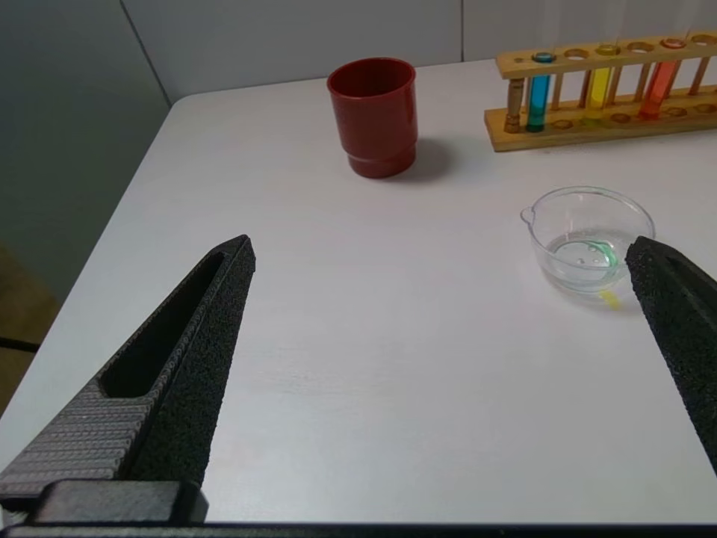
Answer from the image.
i need the depth for the spot at pixel column 615, row 383
Round it. Use a full sentence. The distance between the lens and the spot at pixel column 615, row 383 is 12in.
What's the camera depth reading for the spot at pixel column 331, row 468? Round it. Use a full sentence. The spot at pixel column 331, row 468 sits 12in from the camera.
Is the spot at pixel column 616, row 25 nearer than 10in to the camera or not? Return a boolean. false
How far back from the lens is the spot at pixel column 278, row 453? Round it. Use a full sentence. Measured from the camera, the spot at pixel column 278, row 453 is 12in away.
Under 40in from the camera, the spot at pixel column 550, row 169? Return a boolean. true
Which of these is closer to the viewer: the spot at pixel column 537, row 165 or the spot at pixel column 328, row 436? Use a full sentence. Between the spot at pixel column 328, row 436 and the spot at pixel column 537, row 165, the nearer to the camera turns out to be the spot at pixel column 328, row 436.
Distance of the spot at pixel column 616, row 25 relative to the spot at pixel column 328, row 436? Round it. Use a full sentence. Taking depth into account, the spot at pixel column 328, row 436 and the spot at pixel column 616, row 25 are 24in apart.
